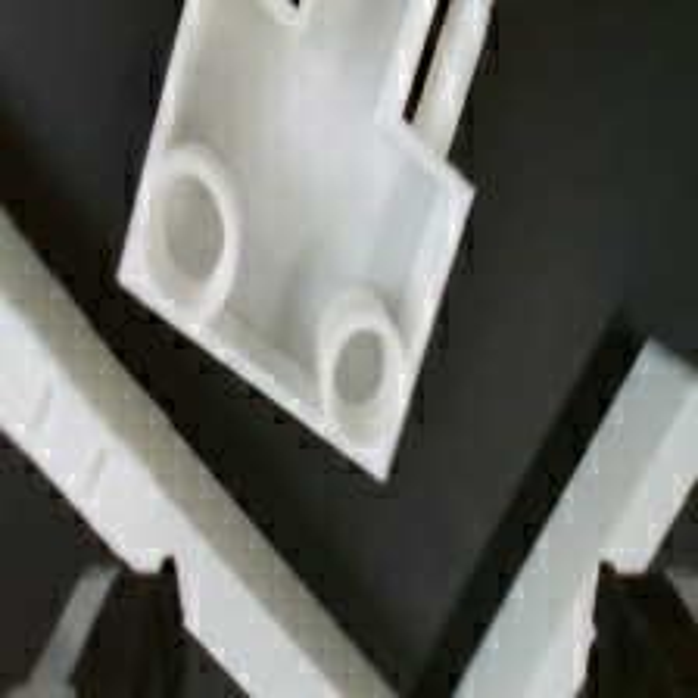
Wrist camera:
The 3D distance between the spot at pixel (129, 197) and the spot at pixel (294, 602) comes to 0.112 metres.
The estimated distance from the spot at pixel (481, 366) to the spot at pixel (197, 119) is 0.131 metres.
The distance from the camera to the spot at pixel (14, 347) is 0.159 metres.
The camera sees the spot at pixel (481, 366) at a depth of 0.219 metres.
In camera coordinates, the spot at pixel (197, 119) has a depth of 0.184 metres.
